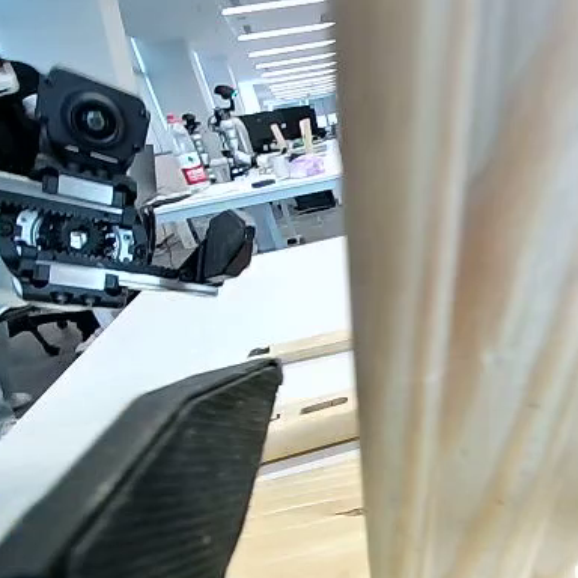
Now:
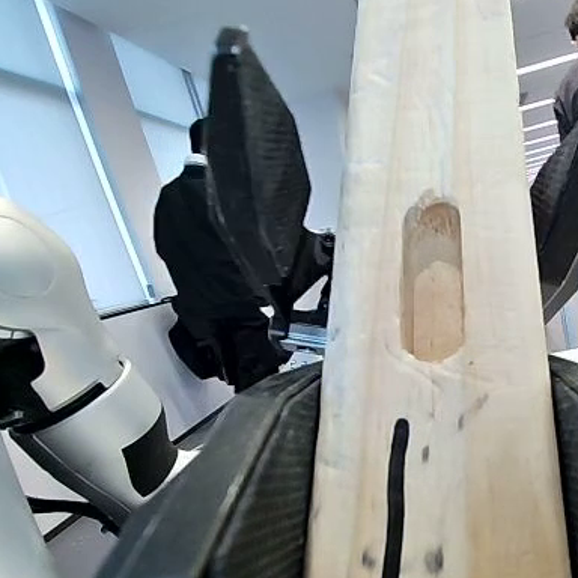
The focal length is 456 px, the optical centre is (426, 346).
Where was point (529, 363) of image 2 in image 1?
moved
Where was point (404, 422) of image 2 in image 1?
moved
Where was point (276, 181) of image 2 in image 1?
on the gripper
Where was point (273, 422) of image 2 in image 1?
on the gripper
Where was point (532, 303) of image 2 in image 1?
moved
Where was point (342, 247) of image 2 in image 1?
moved
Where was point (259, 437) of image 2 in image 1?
on the gripper
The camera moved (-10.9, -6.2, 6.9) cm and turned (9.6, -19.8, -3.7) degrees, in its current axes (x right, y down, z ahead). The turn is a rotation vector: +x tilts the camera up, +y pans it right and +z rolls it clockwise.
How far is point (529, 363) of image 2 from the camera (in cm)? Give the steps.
Same point in image 1: it moved, so can't triangulate
Depth ≈ 7.8 cm
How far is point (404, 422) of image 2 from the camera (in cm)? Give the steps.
Same point in image 1: it moved, so can't triangulate
Depth ≈ 7.5 cm
